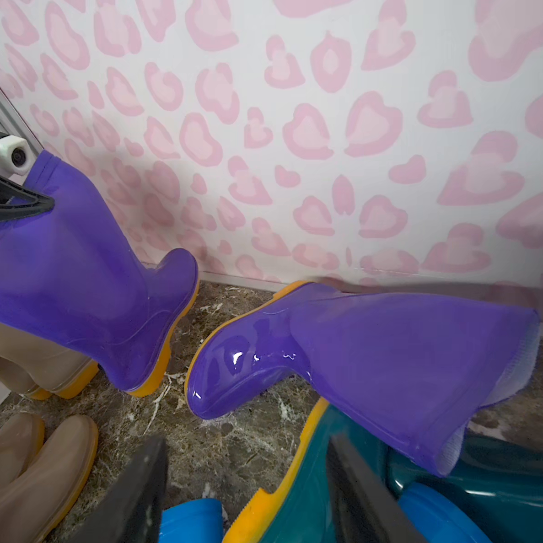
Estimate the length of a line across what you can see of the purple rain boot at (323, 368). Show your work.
True span ≈ 29.9 cm
Edges: (198, 350), (510, 396)
Span in pixels = sqrt((510 - 198)^2 + (396 - 350)^2) = 315 px
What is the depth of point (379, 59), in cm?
28.4
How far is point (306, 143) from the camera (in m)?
0.369
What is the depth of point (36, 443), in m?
0.458
